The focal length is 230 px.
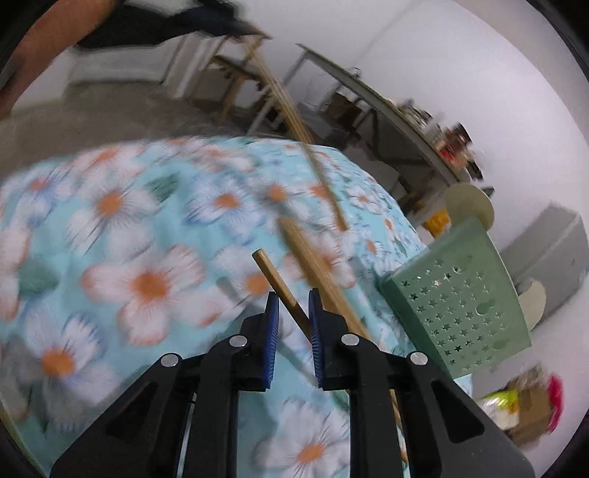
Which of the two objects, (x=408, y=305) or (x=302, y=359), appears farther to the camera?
(x=408, y=305)

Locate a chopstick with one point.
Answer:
(281, 284)

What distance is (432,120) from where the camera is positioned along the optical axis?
43.78 inches

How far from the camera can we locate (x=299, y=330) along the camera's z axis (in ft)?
0.500

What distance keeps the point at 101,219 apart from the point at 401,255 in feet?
1.233

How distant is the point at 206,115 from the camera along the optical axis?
50.46 inches

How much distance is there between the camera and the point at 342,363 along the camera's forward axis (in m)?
0.069

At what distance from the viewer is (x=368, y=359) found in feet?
0.213

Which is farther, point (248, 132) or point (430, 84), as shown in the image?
point (430, 84)

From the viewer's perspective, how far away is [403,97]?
172.1 centimetres

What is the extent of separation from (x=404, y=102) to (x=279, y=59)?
1132mm

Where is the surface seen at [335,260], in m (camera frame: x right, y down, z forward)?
(0.040, 0.015, 0.203)

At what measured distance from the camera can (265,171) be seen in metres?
0.223

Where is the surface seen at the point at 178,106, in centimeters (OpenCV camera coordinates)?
(-74.9, -90.8, 116.2)

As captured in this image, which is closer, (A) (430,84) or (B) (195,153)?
(B) (195,153)

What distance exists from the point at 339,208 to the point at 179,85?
1.639m

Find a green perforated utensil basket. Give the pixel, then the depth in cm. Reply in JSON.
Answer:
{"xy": [456, 304], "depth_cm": 20.0}

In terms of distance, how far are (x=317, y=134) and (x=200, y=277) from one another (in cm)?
133.1

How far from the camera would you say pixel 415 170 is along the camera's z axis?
1.636 metres
